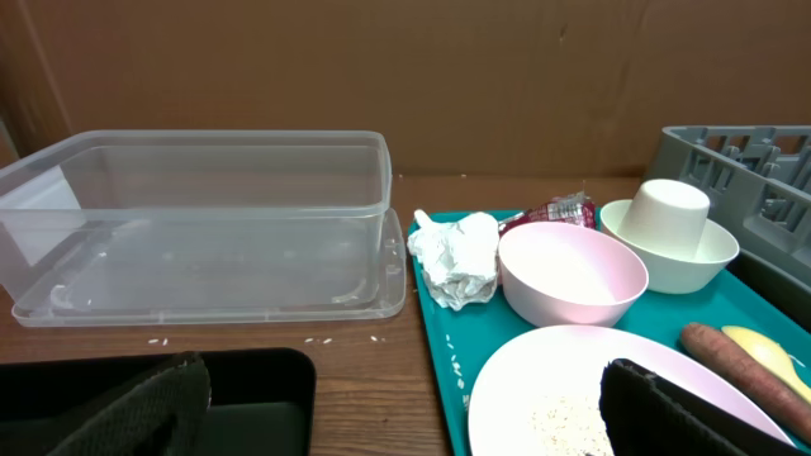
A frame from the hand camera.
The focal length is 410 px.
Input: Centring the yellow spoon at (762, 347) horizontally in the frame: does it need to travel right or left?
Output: left
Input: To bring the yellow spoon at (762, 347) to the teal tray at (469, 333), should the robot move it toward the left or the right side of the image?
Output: left
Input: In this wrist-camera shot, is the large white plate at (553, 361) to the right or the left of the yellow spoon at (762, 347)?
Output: left
